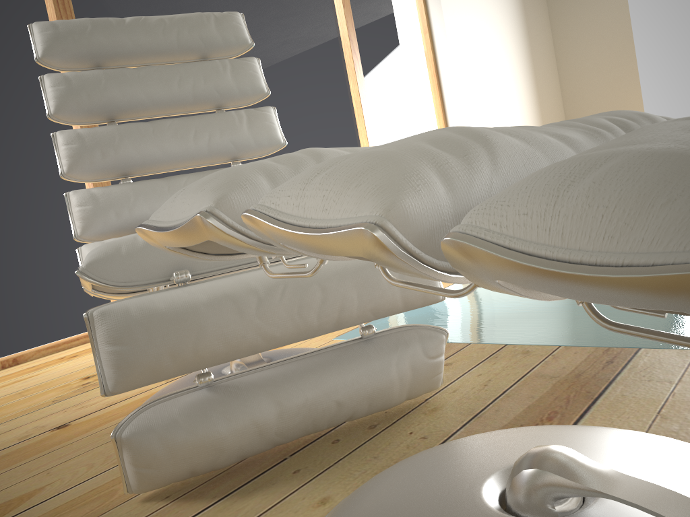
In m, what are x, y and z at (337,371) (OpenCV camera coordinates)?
(-0.01, 0.21, 0.96)

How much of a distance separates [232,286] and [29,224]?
178 centimetres

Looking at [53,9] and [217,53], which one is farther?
[53,9]

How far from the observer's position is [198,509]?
83 centimetres

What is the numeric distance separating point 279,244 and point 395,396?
0.67 meters

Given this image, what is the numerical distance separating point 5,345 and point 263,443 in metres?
1.72

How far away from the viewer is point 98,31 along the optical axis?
1.52 meters

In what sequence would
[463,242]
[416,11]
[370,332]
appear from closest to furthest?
[463,242] → [370,332] → [416,11]

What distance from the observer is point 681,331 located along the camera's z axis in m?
1.19

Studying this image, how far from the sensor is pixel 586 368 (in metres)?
1.09

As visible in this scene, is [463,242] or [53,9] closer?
[463,242]

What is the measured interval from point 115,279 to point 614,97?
5878mm

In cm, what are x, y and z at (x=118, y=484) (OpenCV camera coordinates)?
(-37, 39, 96)

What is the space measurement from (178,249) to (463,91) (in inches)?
172

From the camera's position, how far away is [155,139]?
4.80 ft

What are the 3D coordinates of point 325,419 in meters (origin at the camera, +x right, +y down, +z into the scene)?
(-0.03, 0.29, 0.95)

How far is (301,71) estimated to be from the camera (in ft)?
11.5

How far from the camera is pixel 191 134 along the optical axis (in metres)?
1.50

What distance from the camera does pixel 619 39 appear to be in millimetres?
5650

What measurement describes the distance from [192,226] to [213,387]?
54cm

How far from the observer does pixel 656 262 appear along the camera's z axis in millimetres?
206

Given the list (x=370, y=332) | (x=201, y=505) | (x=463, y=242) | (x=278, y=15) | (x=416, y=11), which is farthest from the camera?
(x=416, y=11)

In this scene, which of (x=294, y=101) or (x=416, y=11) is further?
(x=416, y=11)
